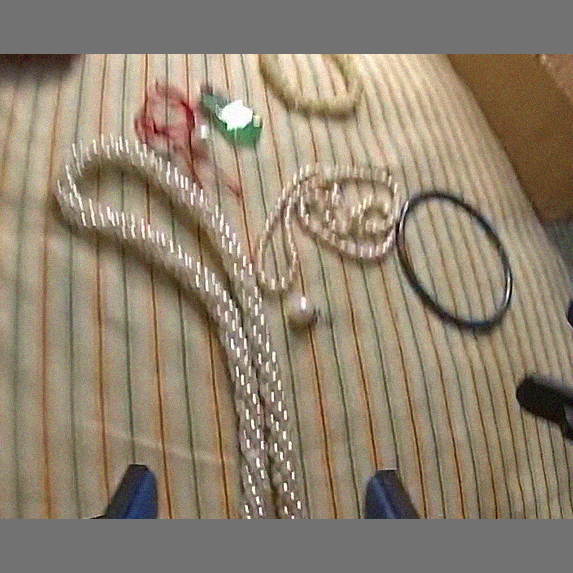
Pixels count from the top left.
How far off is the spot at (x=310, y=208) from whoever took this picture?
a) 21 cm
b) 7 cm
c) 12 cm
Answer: a
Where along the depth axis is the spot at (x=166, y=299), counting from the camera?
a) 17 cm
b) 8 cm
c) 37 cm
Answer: a
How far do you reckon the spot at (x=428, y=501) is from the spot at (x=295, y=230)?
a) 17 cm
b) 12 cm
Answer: b
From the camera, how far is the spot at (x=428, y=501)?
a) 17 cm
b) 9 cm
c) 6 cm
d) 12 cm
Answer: a
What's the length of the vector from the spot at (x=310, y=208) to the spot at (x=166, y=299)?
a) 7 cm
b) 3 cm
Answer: a
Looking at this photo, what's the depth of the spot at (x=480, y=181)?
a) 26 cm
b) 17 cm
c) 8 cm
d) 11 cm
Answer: a
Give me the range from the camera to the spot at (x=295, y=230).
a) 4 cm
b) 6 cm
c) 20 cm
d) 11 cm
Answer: c
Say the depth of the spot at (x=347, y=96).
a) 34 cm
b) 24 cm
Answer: b
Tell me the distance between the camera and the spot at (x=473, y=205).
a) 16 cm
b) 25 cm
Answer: b
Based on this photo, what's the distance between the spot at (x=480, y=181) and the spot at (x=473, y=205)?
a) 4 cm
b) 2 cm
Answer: b
